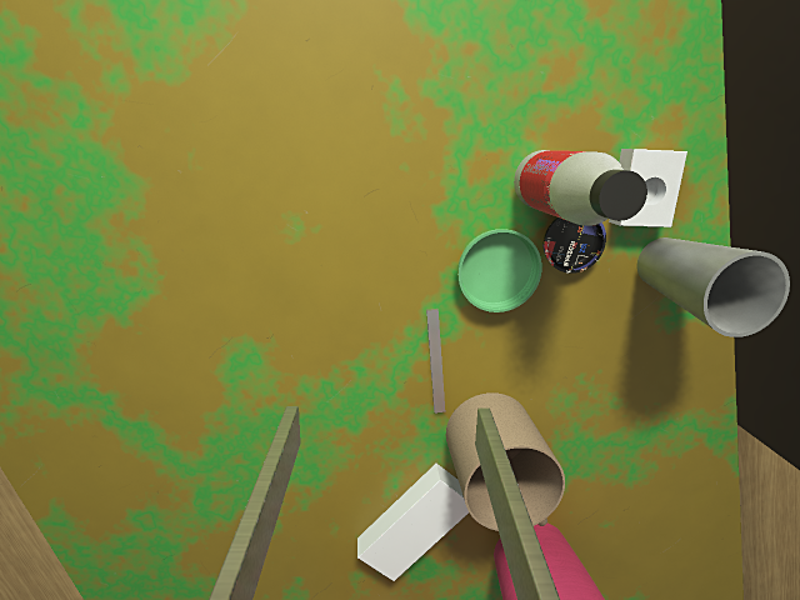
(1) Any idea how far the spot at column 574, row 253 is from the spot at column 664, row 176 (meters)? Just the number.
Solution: 0.09
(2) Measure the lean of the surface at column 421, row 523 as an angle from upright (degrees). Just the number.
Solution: 90
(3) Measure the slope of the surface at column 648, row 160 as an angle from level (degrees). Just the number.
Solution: 0
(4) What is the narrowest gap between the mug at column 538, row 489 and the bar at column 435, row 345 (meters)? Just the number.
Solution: 0.01
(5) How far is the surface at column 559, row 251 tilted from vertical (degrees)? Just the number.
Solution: 89
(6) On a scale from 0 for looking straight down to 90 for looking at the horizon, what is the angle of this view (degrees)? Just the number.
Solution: 18
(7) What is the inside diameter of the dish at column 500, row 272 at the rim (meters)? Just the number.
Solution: 0.07
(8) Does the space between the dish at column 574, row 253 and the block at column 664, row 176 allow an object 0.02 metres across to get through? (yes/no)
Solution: No
